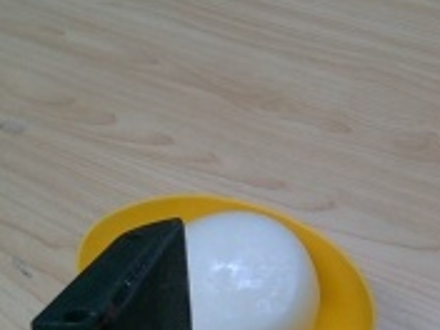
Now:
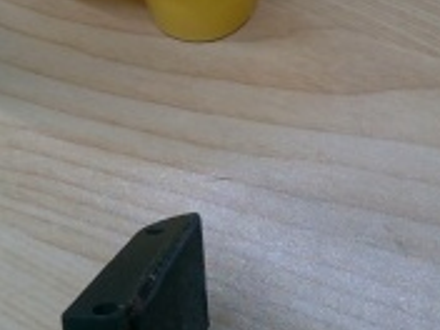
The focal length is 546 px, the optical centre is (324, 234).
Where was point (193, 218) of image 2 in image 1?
on the gripper
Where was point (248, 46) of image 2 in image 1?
out of view
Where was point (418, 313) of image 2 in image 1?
out of view
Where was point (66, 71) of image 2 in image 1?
out of view
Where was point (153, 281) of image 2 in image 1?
on the gripper
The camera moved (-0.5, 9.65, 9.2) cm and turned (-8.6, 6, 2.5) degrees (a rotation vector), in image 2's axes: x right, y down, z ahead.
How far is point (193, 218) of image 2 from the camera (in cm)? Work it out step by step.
In image 1: it moves with the camera, so can't triangulate
Depth ≈ 8.9 cm
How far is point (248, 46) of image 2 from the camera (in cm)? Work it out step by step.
In image 1: out of view, so can't triangulate
Depth ≈ 14.3 cm
